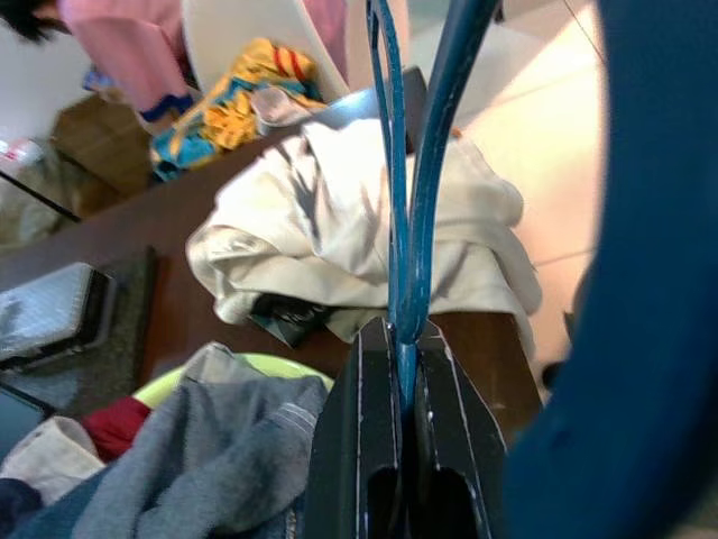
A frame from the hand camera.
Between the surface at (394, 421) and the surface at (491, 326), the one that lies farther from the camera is the surface at (491, 326).
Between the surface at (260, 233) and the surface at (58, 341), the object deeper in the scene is the surface at (58, 341).
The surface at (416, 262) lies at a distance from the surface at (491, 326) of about 30.8 cm.
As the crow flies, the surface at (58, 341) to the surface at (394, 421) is 54.6 cm.
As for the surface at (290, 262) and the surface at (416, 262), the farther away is the surface at (290, 262).
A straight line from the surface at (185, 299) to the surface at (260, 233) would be 19.2 cm long.
